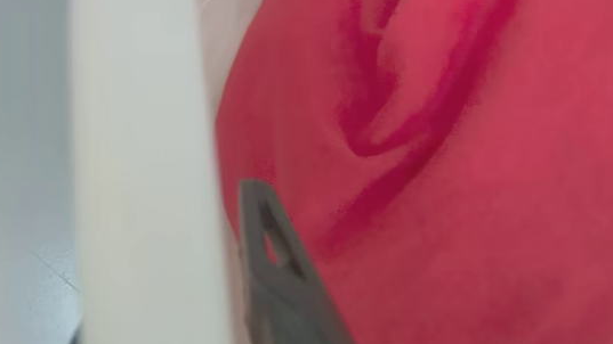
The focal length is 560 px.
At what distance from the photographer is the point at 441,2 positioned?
0.532ft

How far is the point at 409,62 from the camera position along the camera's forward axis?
6.40 inches

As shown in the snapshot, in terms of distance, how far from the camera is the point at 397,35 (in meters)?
0.16

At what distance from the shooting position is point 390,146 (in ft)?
0.55

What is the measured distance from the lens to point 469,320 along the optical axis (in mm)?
165

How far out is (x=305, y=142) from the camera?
156 millimetres
